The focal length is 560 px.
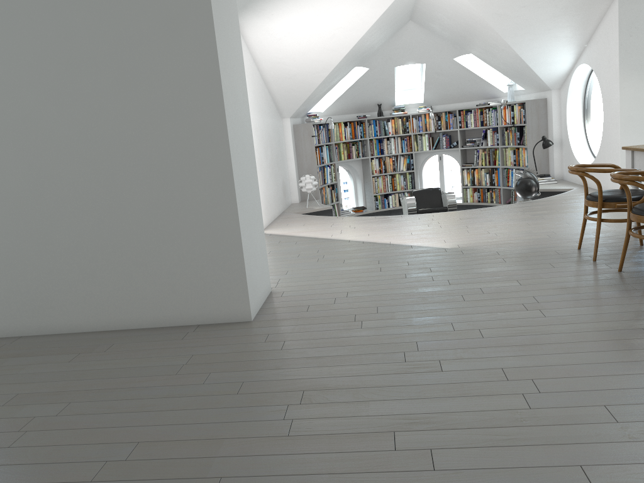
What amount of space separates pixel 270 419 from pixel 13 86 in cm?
277

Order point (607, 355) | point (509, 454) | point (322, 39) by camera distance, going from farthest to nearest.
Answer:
point (322, 39) > point (607, 355) > point (509, 454)

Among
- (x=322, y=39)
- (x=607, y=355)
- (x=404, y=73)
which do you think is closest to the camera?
(x=607, y=355)

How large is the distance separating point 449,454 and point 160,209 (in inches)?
95.5

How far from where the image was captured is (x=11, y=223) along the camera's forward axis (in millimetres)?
3788

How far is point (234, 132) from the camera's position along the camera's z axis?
12.1 feet

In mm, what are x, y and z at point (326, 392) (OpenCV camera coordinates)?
(19, 788, 2616)

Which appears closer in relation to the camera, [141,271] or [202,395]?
[202,395]

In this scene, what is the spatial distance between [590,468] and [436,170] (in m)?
34.0

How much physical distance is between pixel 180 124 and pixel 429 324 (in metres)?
1.99

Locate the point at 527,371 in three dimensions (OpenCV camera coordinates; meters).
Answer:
(0.97, 0.69, 2.62)

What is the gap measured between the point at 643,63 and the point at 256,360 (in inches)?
247

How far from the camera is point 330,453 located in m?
2.13

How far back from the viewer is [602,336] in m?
2.93

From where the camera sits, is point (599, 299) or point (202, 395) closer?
point (202, 395)

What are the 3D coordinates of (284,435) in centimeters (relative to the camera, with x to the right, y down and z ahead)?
(-15, 86, 228)

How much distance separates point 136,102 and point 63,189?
78cm

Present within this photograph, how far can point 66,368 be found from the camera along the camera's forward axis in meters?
3.24

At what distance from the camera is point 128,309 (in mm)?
3818

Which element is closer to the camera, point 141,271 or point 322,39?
point 141,271

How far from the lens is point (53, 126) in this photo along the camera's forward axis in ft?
11.9

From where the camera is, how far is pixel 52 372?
126 inches

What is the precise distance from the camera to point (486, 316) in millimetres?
3382
